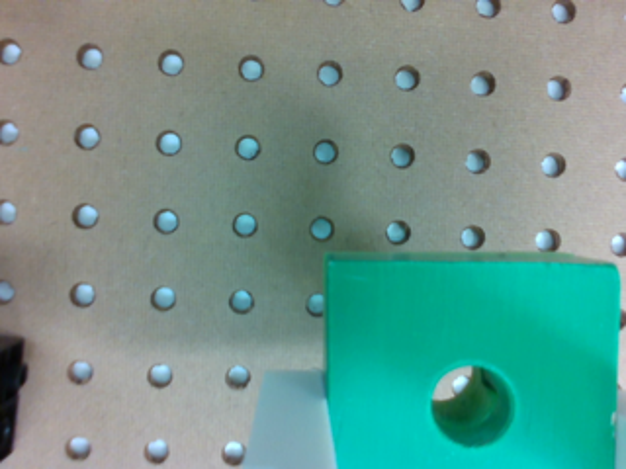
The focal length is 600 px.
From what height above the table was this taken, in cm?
19.7 centimetres
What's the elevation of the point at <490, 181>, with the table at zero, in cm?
0.0 centimetres
